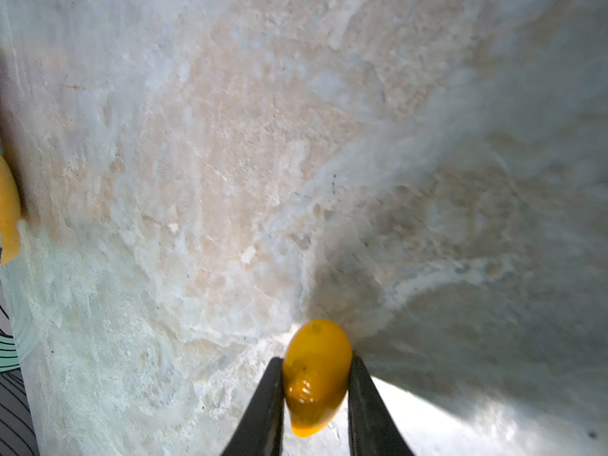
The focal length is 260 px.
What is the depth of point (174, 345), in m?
0.161
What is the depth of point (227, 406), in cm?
14.5
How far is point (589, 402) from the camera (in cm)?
6.8
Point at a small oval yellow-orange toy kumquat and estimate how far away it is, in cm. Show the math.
Pixel: (317, 360)
Edge pixels: (282, 373), (347, 383)
Size in pixels = sqrt((347 - 282)**2 + (383 - 373)**2) = 66 px
Actual size ~ 2.1 cm
Distance = focal length * actual size / size in pixels = 260 * 2.1 / 66 = 8.3 cm
